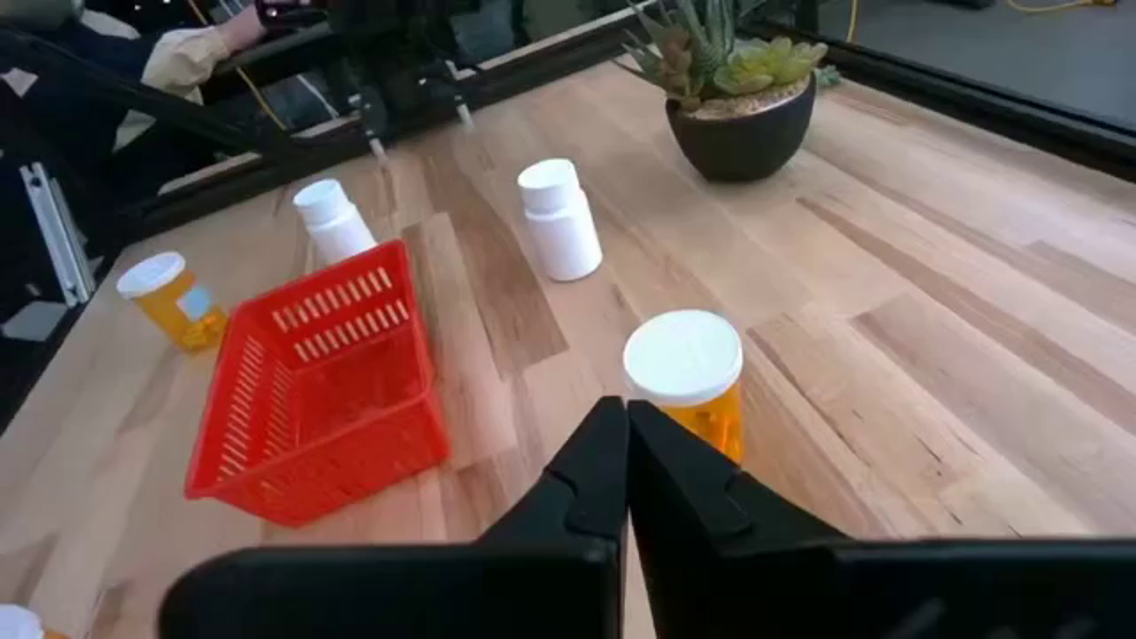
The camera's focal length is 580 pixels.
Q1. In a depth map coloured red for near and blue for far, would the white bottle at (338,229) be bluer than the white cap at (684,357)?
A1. yes

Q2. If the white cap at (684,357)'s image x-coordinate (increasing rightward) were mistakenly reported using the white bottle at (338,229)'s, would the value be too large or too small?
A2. too small

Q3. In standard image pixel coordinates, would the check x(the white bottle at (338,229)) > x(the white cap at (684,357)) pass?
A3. no

